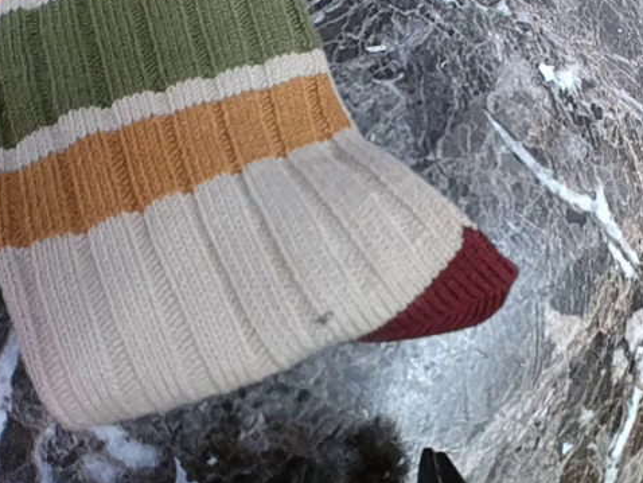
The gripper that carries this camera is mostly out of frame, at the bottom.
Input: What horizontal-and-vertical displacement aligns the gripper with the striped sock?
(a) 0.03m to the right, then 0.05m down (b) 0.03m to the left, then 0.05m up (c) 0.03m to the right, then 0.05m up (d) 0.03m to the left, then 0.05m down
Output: (b) 0.03m to the left, then 0.05m up
